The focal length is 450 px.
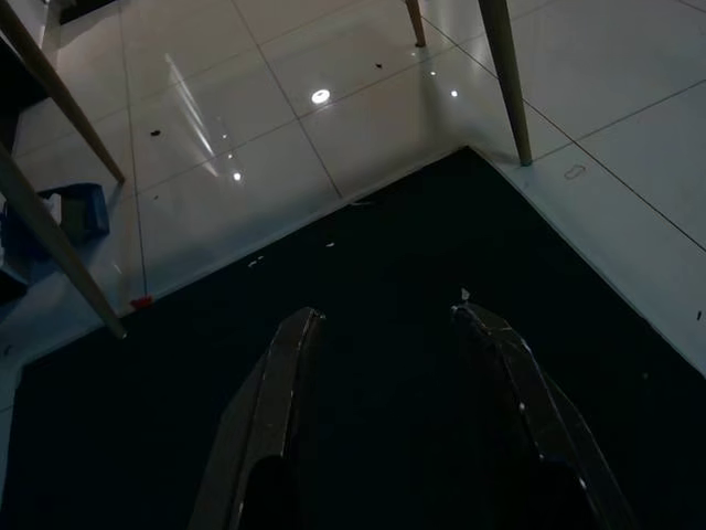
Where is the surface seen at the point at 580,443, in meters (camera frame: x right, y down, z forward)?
(0.034, 0.027, 0.069)

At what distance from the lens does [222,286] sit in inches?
40.01

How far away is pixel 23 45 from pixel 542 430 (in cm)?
123.6

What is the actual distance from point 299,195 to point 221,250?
231 mm

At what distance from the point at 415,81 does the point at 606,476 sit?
1.321m

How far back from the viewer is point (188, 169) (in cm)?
127.7

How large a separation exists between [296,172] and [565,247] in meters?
0.668

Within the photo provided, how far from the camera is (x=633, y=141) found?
3.186 ft

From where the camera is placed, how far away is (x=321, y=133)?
1.231 meters

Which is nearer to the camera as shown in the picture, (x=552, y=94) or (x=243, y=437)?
(x=243, y=437)

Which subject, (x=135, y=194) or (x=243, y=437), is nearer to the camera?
(x=243, y=437)

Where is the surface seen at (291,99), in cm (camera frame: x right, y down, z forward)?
(-19.8, -49.1, 134.4)

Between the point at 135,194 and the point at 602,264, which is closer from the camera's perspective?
the point at 602,264

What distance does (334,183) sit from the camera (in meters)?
1.114

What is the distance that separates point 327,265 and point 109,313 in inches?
18.79

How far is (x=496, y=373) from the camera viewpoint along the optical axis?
0.272 feet

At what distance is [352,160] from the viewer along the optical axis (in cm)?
114.3

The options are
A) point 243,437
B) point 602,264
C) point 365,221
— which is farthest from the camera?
point 365,221

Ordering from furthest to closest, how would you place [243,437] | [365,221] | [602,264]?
[365,221] > [602,264] > [243,437]

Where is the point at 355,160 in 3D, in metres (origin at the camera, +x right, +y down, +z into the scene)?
(-0.006, -0.262, 1.140)

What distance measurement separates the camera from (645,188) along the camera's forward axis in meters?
0.904

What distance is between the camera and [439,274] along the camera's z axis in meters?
0.901

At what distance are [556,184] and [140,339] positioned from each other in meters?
0.964
